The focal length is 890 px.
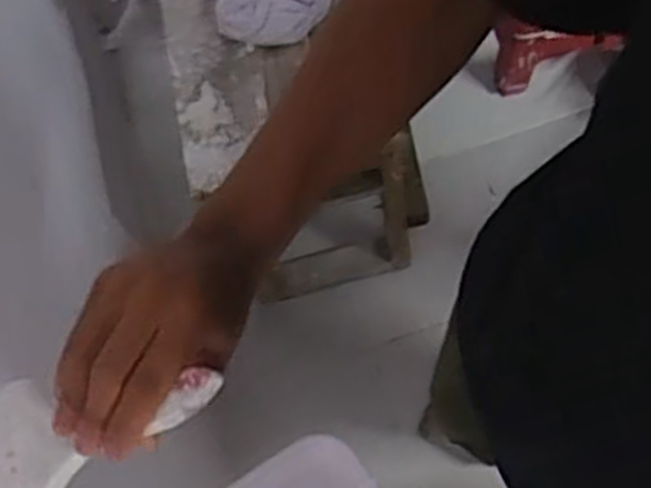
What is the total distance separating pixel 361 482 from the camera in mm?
505

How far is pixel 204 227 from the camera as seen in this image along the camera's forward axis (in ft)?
1.675

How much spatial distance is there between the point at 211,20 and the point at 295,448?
30.86 inches

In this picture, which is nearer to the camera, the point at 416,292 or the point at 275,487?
the point at 275,487

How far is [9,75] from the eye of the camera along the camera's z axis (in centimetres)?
102.8

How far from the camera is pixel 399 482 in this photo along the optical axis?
54.81 inches

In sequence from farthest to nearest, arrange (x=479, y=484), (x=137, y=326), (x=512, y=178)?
(x=512, y=178) > (x=479, y=484) > (x=137, y=326)

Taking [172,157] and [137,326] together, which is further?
[172,157]

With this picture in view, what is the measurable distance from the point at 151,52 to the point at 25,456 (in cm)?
93.0

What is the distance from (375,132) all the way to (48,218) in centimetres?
68.5

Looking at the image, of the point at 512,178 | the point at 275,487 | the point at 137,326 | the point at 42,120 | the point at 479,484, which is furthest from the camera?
the point at 512,178

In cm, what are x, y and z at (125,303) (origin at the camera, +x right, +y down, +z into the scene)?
(-10.3, 3.0, 46.0)

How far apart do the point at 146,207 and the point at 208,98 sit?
1.479 ft

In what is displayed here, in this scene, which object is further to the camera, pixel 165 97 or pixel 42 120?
pixel 165 97

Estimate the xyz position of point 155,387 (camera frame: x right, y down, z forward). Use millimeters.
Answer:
(-85, 72, 448)

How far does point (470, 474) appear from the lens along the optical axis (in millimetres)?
1402

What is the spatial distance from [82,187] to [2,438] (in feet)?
2.159

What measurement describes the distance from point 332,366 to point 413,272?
8.58 inches

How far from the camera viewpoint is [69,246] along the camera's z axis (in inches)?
44.12

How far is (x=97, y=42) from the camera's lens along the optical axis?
127.0 centimetres

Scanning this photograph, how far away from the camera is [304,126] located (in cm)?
51.7

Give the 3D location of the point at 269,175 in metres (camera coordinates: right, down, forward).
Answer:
(-0.032, -0.040, 0.518)

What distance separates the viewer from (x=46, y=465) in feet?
1.546
